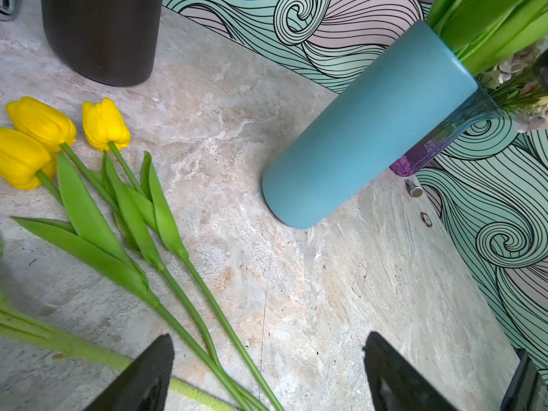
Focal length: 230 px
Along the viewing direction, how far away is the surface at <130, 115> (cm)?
It's about 25.9cm away.
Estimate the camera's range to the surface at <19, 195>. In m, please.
Somewhere near 0.173m.
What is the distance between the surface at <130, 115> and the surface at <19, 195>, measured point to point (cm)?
Somewhere around 12.8cm.
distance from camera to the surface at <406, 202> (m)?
Depth: 0.588m.
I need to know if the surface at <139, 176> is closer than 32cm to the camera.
yes
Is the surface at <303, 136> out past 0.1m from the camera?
yes
